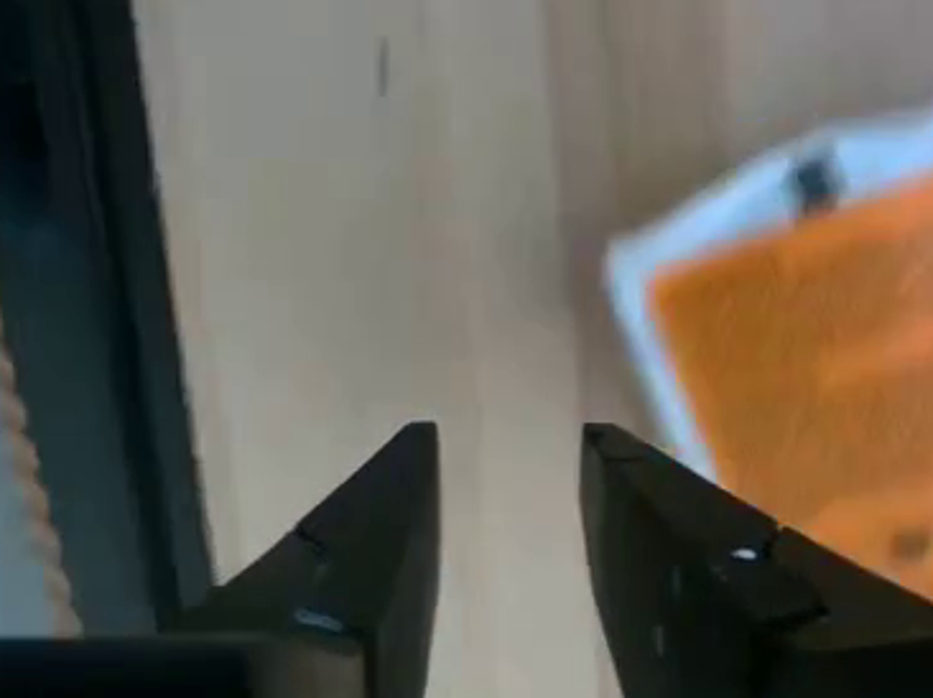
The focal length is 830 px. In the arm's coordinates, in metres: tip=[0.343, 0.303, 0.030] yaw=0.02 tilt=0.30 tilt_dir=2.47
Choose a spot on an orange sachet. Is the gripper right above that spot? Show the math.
Orange sachet: at (888, 357)
Spot straight below the gripper: (552, 412)
Offset right in the picture ≈ 0.050 m
Offset up in the picture ≈ 0.011 m
Picture right, in the arm's axes = (cos(yaw), sin(yaw)) = (cos(0.02), sin(0.02)) = (1.000, 0.020)
Picture up, in the arm's axes = (-sin(yaw), cos(yaw)) = (-0.020, 1.000)
Move = offset right × picture right + offset up × picture up = 0.050 × (1.000, 0.020) + 0.011 × (-0.020, 1.000) = (0.050, 0.012) m
New position = tip + move = (0.343, 0.303) + (0.050, 0.012) = (0.393, 0.315) m
Distance to move = √(0.050² + 0.012²) = 0.051 m
Lined up (within 0.02 m)? 0.051 ≥ 0.02, so no
